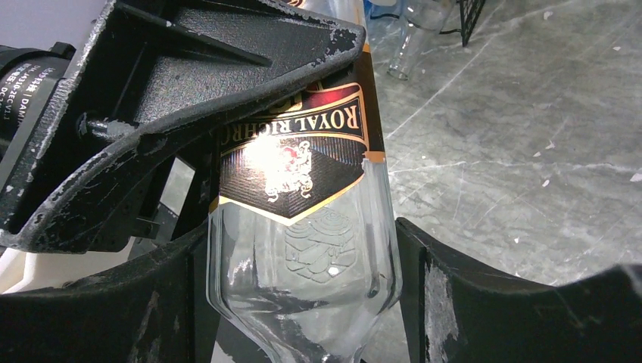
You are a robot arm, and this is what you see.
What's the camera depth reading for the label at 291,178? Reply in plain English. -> The label at 291,178 is at a depth of 0.112m.
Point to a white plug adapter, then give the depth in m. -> I can't answer that: there isn't a white plug adapter in the photo.
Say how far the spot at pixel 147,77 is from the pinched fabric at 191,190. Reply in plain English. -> This photo doesn't show any pinched fabric.
